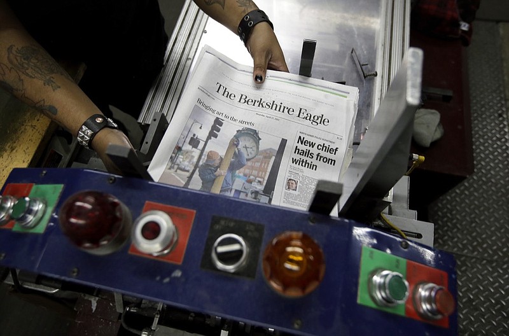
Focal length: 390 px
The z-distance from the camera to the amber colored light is 0.386 metres.
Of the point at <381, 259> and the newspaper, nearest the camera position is the point at <381, 259>.
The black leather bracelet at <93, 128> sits 0.613 metres from the camera.
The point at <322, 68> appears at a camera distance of 0.810 metres.
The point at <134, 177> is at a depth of 0.474 metres.
